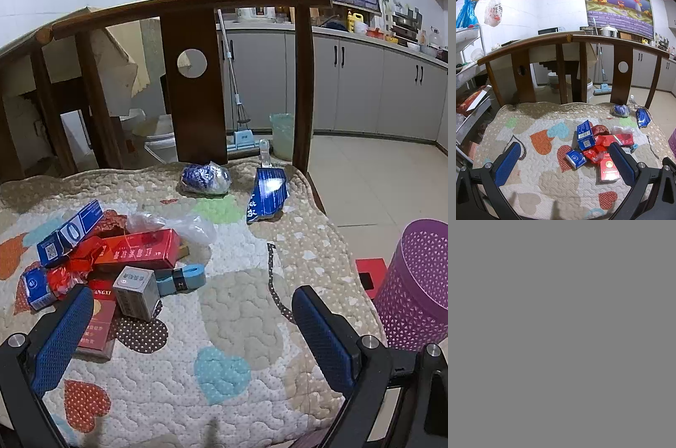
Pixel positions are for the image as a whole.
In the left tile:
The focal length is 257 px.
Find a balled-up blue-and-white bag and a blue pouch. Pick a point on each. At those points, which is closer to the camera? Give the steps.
Balled-up blue-and-white bag: pixel (206, 179), depth ≈ 42.6 cm
Blue pouch: pixel (268, 193), depth ≈ 37.5 cm
Compare the depths: 37.5 < 42.6
Closer to the camera: blue pouch
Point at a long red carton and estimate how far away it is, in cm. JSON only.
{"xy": [139, 248], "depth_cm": 28.4}
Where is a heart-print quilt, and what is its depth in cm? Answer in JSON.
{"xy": [239, 344], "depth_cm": 22.7}
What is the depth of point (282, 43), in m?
1.231
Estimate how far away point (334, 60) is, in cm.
124.2
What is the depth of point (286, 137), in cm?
127.0
